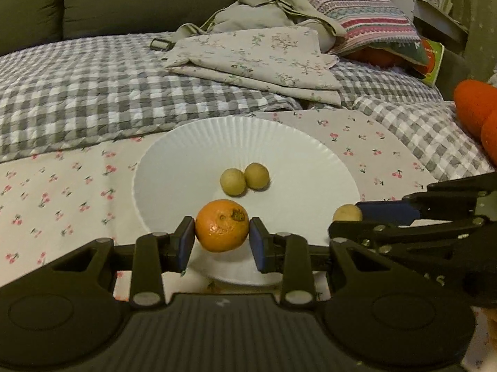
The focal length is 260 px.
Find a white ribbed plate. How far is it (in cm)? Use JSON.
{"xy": [191, 150], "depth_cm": 28.1}
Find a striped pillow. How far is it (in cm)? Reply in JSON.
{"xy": [357, 13], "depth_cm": 49.7}
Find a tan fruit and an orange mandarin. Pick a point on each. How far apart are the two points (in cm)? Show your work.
Tan fruit: at (346, 213), depth ≈ 17.4 cm
Orange mandarin: at (221, 225), depth ≈ 13.8 cm
Offset across the image ≈ 9.3 cm
Depth offset = 17.4 − 13.8 = 3.6 cm
Total distance = √(offset across the image² + depth offset²) = √(9.3² + 3.6²) = 10.0 cm
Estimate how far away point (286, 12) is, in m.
0.60
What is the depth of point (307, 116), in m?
0.38
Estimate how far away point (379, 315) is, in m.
0.05
